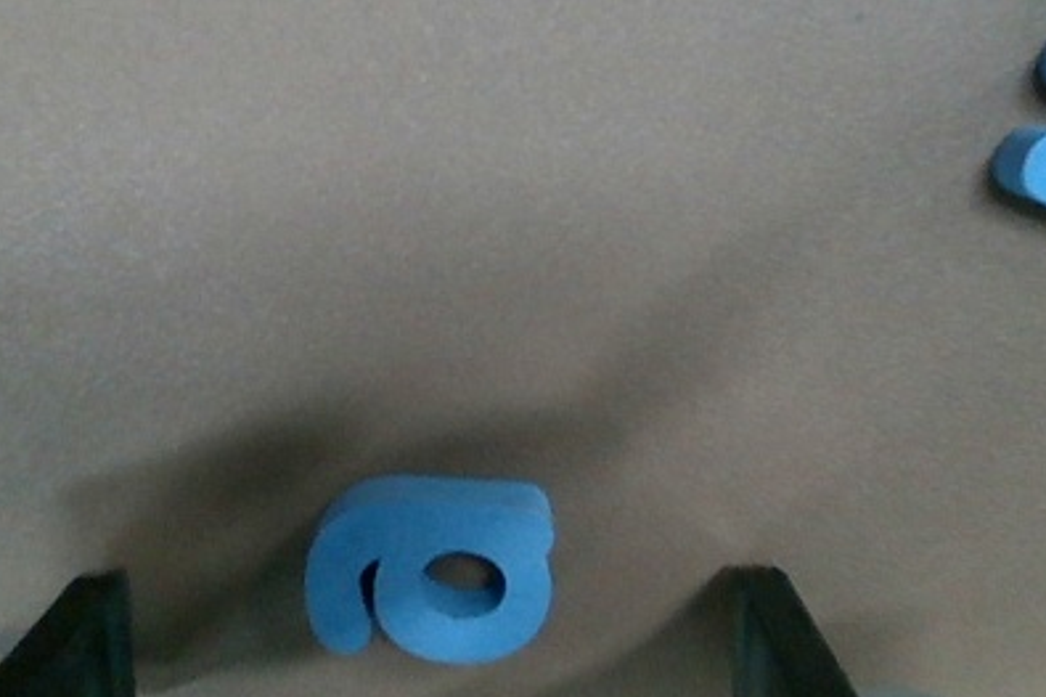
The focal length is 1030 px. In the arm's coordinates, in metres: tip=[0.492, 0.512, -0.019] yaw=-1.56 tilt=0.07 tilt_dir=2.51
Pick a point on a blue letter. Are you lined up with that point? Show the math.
Blue letter: at (393, 526)
Spot straight below the gripper: (433, 587)
Error right in the picture ≈ -0.003 m
Error up in the picture ≈ 0.024 m
Picture right, in the arm's axes = (cos(yaw), sin(yaw)) = (cos(-1.56), sin(-1.56)) = (0.011, -1.000)
Picture up, in the arm's axes = (-sin(yaw), cos(yaw)) = (1.000, 0.011)
Move = error right × picture right + error up × picture up = -0.003 × (0.011, -1.000) + 0.024 × (1.000, 0.011) = (0.024, 0.003) m
Goal = tip + move = (0.492, 0.512) + (0.024, 0.003) = (0.516, 0.515) m
Distance to move = √(0.024² + 0.003²) = 0.024 m
Lined up (within 0.02 m)? 0.024 ≥ 0.02, so no
